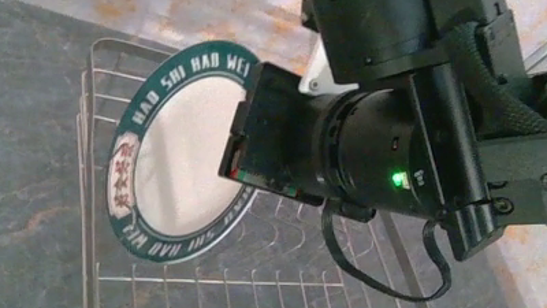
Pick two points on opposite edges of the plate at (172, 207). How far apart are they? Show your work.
Actual span ≈ 17.0 cm
Opposite edges: (178, 260), (184, 49)
Span in the image = √((184 - 178)² + (260 - 49)²) = 211 px
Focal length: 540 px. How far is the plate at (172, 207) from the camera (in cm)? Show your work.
Distance from the camera = focal length × actual span / span in the image = 540 × 17.0 / 211 = 43.5 cm
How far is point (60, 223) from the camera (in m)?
0.472
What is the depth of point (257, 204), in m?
0.614
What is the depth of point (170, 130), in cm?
44.1
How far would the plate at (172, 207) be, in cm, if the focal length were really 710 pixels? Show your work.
Distance from the camera = focal length × actual span / span in the image = 710 × 17.0 / 211 = 57.2 cm
